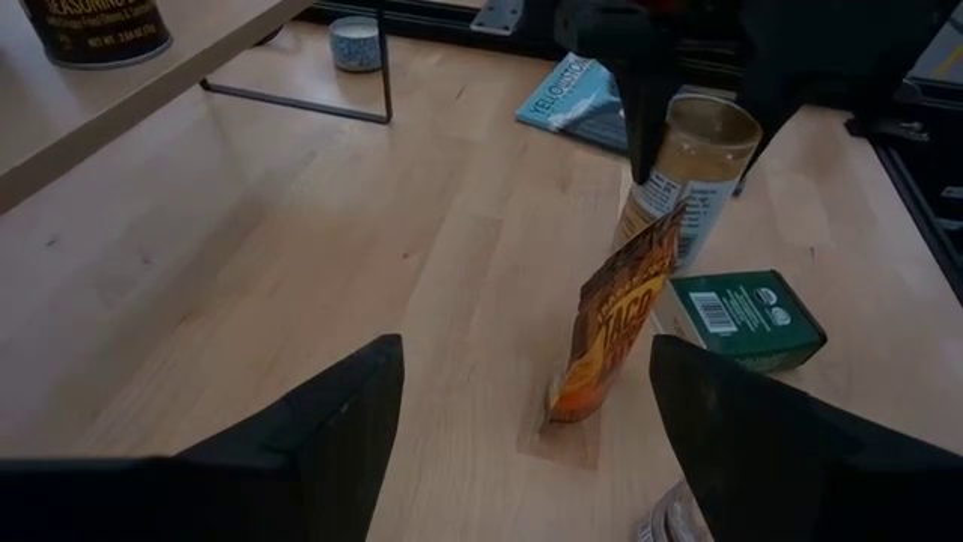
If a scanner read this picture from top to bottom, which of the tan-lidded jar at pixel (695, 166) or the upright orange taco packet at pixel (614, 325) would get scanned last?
the upright orange taco packet
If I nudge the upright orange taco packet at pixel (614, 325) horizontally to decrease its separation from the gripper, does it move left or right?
left
